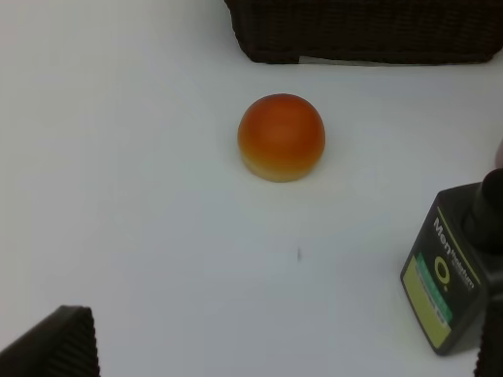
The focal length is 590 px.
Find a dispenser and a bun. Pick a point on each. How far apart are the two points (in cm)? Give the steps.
Dispenser: pixel (470, 273), depth ~ 31.0 cm
Bun: pixel (283, 136), depth ~ 42.0 cm
Gap in the image plane ~ 12.4 cm
Depth gap = 42.0 - 31.0 = 11.0 cm
Distance = sqrt(gap in the image plane**2 + depth gap**2) = sqrt(12.4**2 + 11.0**2) = 16.6 cm
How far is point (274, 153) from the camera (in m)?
0.423
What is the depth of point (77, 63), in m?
0.519
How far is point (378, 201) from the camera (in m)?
0.445
